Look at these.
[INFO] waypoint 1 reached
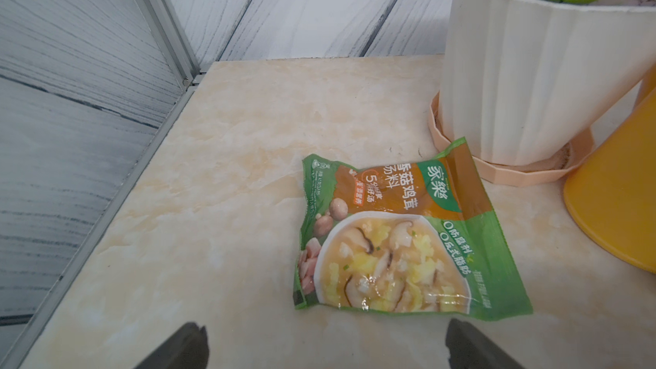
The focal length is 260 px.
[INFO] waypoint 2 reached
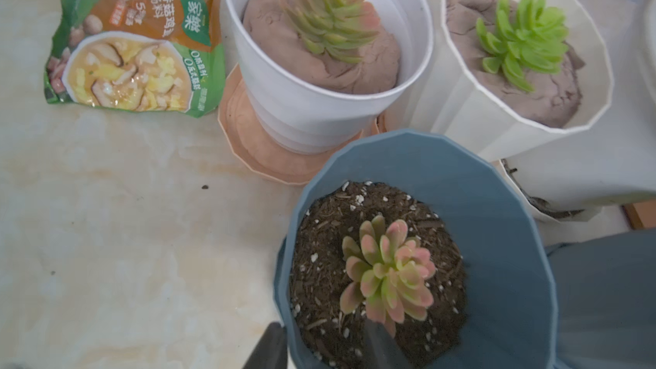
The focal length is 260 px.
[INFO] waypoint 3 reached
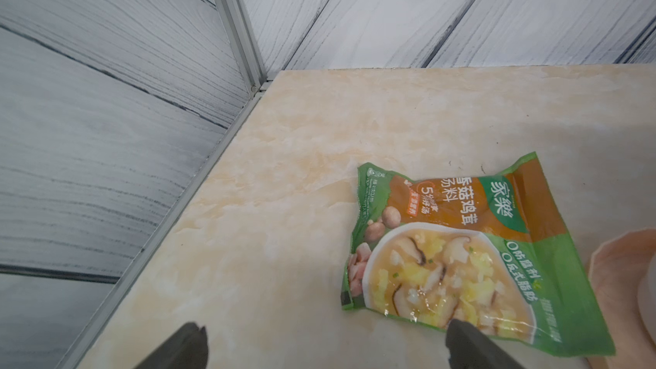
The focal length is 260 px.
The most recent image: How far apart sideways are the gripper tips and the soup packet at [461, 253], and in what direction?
9.6 centimeters right.
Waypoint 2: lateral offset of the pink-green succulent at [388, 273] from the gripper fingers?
4.1 centimeters right.
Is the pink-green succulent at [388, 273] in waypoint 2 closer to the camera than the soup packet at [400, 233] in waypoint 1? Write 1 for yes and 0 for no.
1
